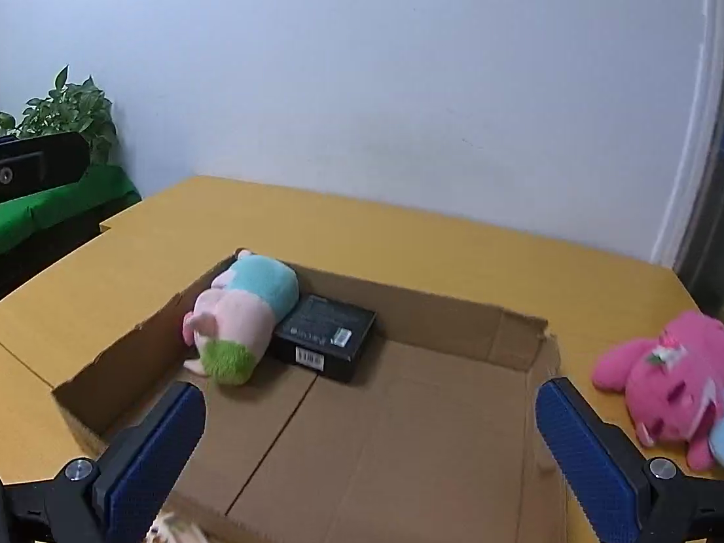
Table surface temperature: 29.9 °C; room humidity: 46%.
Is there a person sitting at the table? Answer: No, nobody is there.
If you stretched a string from the black product box at (326, 331) straight to the open cardboard box at (408, 432), how long would it be (mm)? No need to be exact. Digits only. Answer: 158
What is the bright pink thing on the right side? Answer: A pink plush toy.
For my lab report, what is the width of the black product box at (326, 331) (mm)? No need to be exact. Digits only. Answer: 106
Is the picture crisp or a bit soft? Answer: The picture is a bit soft, with fine details slightly blurred.
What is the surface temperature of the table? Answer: The table's surface temperature is 29.9 °C.
